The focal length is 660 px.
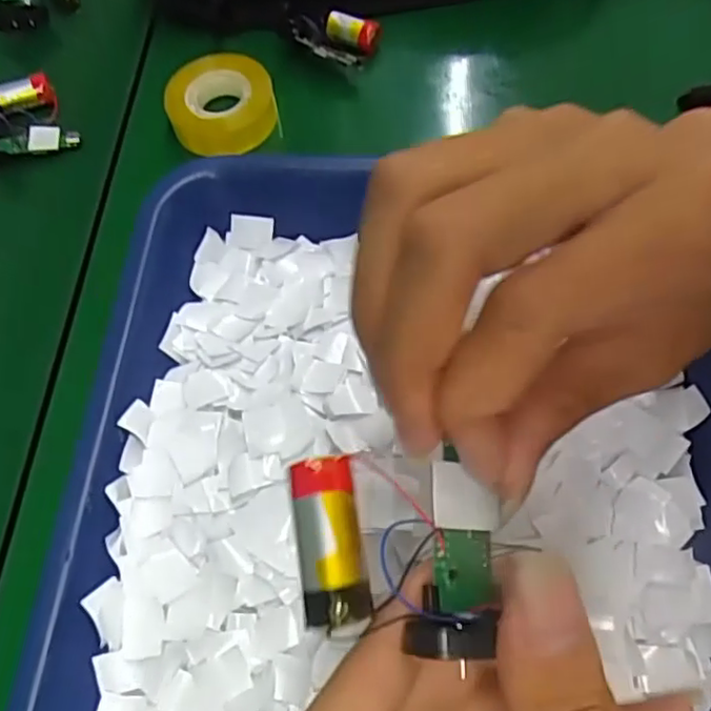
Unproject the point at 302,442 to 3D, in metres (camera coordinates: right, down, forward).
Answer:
(-0.020, 0.033, 0.250)

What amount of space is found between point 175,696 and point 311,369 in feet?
0.421

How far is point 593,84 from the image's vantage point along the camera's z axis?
1.511ft

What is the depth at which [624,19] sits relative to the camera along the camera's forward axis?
42.5cm

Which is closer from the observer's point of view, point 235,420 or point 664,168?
point 664,168

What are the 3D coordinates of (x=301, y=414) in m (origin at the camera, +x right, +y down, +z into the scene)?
(-0.021, 0.023, 0.259)

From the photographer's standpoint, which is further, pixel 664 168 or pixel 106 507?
pixel 106 507

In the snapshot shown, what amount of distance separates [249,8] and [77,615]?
0.333m

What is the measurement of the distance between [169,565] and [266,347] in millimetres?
95

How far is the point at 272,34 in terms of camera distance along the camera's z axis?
38.2 cm

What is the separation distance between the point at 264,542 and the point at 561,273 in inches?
6.21

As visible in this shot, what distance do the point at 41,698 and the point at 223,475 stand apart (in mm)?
92

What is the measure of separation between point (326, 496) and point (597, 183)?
0.286 feet

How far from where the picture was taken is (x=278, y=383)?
27.2cm

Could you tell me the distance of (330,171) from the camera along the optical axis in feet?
1.015

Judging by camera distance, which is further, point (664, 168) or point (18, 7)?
point (18, 7)

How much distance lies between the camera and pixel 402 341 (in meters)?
0.136

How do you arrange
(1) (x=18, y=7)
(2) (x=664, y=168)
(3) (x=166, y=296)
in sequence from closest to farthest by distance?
(2) (x=664, y=168) → (3) (x=166, y=296) → (1) (x=18, y=7)

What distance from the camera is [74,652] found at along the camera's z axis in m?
0.226

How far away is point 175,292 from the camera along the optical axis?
0.299 m

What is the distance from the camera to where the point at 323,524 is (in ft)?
0.473

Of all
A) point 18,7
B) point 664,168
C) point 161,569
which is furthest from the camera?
point 18,7

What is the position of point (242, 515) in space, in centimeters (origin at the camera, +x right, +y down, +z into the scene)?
(-4.2, 5.9, 24.4)
